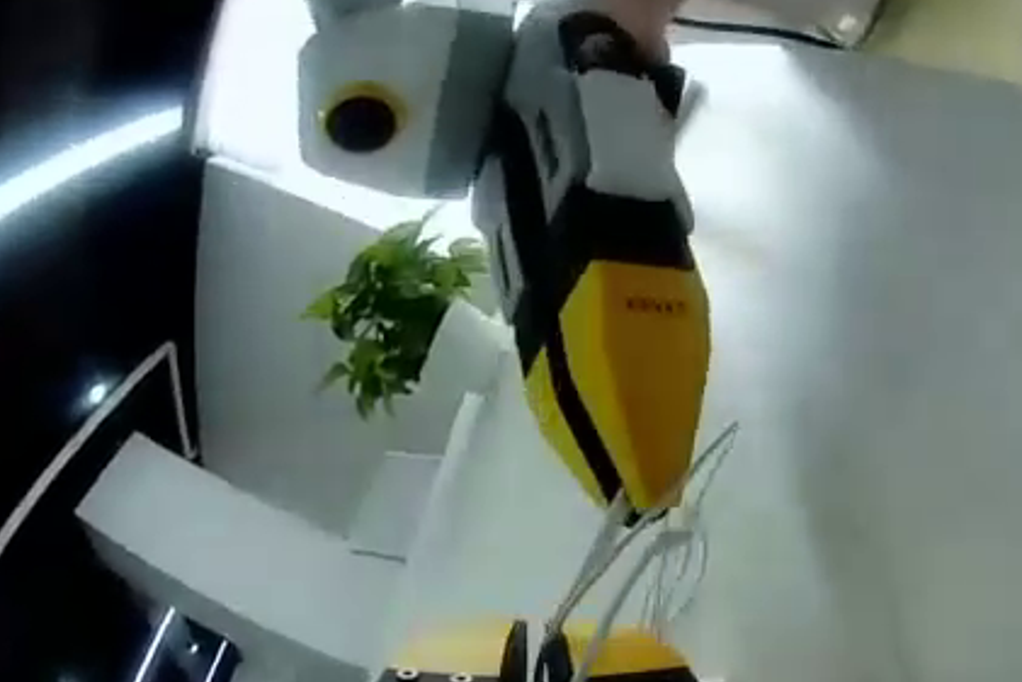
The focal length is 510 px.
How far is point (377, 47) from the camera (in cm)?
11.8
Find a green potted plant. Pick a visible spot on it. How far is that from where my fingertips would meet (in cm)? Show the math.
Where the fingertips would meet: pixel (508, 571), depth: about 12.4 cm
Green potted plant: pixel (394, 297), depth: about 79.7 cm
Ahead = object depth - fingertip depth = 79.7 - 12.4 = 67.3 cm
Right of the fingertips: about -19.7 cm
Down from the fingertips: about -17.6 cm
Total distance = sqrt(ahead^2 + right^2 + down^2) = sqrt(67.3^2 + (-19.7)^2 + (-17.6)^2) = 72.3 cm
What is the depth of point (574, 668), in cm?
9.0
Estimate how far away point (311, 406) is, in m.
2.986
